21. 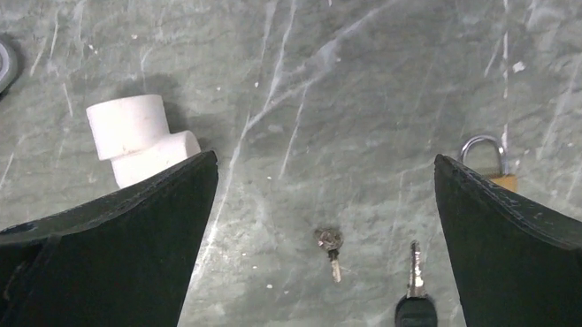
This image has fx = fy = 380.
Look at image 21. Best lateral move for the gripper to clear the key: left.
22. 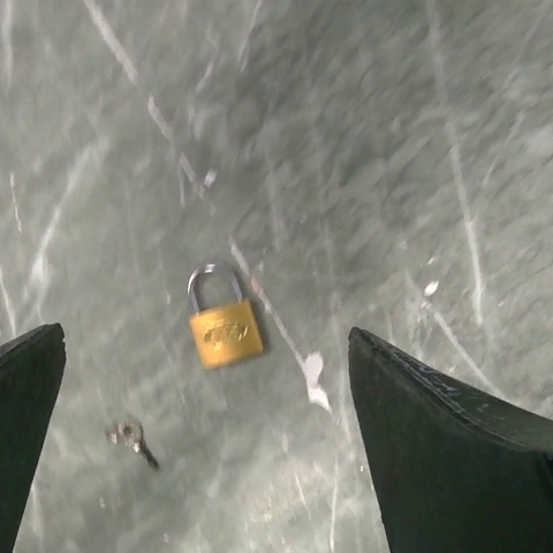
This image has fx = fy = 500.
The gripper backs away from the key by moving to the right.
